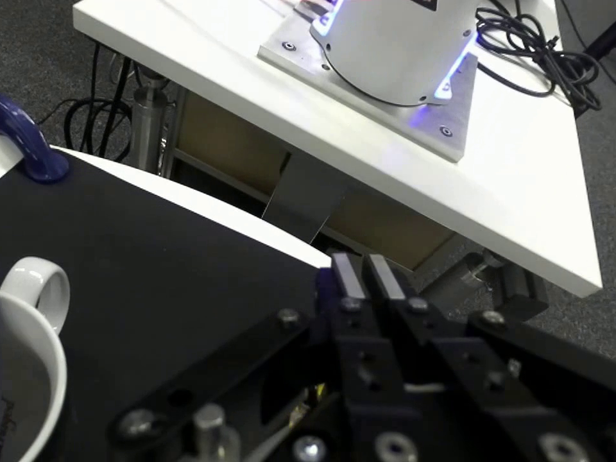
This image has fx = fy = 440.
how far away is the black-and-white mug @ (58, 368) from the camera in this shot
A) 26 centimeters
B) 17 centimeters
B

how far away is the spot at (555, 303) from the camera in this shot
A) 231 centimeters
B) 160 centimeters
B

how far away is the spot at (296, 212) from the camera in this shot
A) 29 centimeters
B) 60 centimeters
B

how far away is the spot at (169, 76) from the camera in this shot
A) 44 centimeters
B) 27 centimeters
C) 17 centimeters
A

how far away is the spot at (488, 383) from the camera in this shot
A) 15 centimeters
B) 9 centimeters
B

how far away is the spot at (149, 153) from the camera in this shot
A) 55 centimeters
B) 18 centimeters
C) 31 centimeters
A

